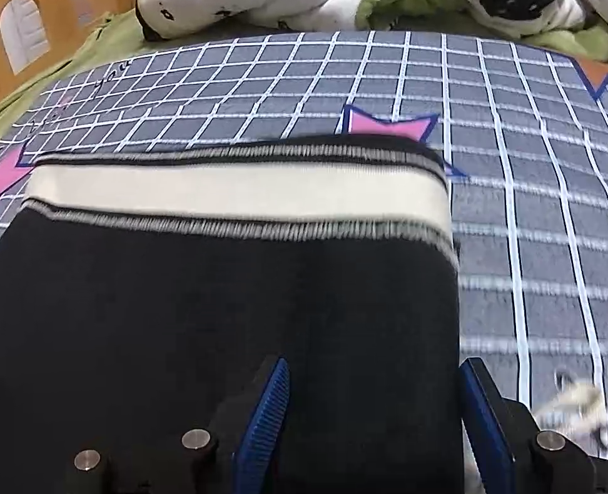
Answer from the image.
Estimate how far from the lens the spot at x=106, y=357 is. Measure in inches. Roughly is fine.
Around 6 in
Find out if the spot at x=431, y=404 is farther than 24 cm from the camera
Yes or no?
No
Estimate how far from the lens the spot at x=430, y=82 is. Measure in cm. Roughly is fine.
Around 33 cm
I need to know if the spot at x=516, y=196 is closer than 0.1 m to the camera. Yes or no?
No
